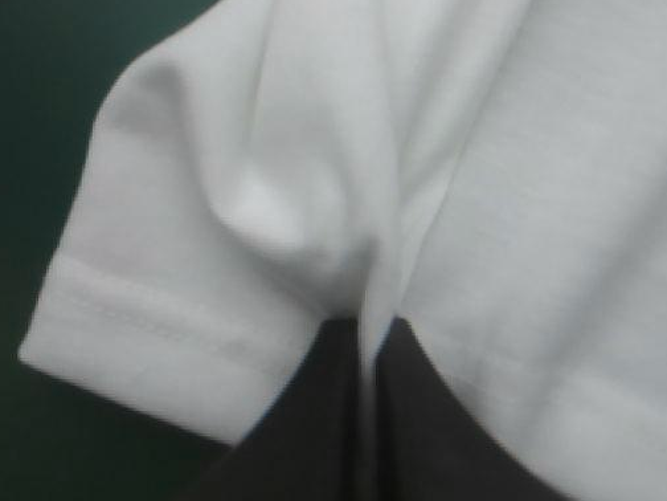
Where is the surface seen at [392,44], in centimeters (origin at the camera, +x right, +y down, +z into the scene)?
(1.1, -3.9, 11.9)

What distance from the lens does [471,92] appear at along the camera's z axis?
122 mm

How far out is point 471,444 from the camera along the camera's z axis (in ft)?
0.258

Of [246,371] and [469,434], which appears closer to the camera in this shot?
[469,434]

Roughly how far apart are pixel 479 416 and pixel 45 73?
11.0 cm

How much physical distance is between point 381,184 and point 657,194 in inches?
2.04

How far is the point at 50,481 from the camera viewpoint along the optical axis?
0.134 meters

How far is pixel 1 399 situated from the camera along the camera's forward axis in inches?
5.35

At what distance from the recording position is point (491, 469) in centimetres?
7.3

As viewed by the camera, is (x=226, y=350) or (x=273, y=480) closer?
(x=273, y=480)

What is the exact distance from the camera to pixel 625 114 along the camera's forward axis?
12.2cm

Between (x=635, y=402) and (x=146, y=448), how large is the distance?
3.60 inches

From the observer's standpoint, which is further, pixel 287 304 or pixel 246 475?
pixel 287 304

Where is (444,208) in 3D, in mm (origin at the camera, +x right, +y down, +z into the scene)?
(21, -8, 125)

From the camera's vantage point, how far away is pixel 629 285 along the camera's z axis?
0.395 feet

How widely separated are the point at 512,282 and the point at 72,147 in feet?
0.302

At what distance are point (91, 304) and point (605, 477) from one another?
99 mm

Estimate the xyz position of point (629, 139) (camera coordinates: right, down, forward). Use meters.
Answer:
(0.056, -0.021, 0.121)

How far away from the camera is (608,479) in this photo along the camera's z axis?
0.390 feet

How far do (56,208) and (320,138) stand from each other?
0.188ft

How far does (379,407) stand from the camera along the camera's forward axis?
0.332 feet
